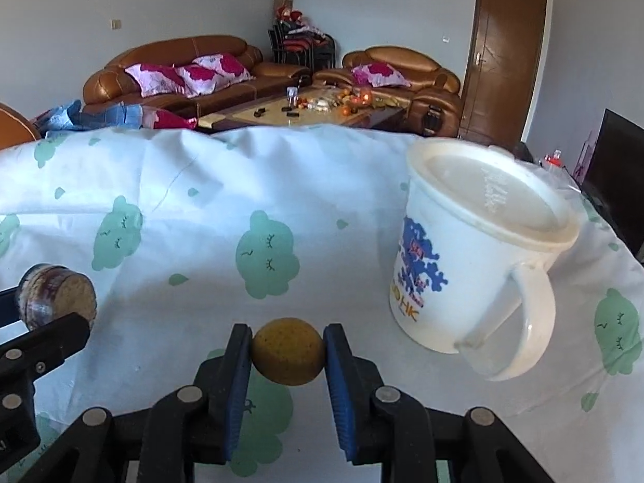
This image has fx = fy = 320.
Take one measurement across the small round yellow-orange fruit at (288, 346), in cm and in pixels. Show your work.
Physical span ≈ 2.5 cm
Edge pixels: (288, 317), (288, 386)
Apparent span = 386 − 317 = 69 px
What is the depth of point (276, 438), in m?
0.126
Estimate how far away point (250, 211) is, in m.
0.230
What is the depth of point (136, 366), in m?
0.149
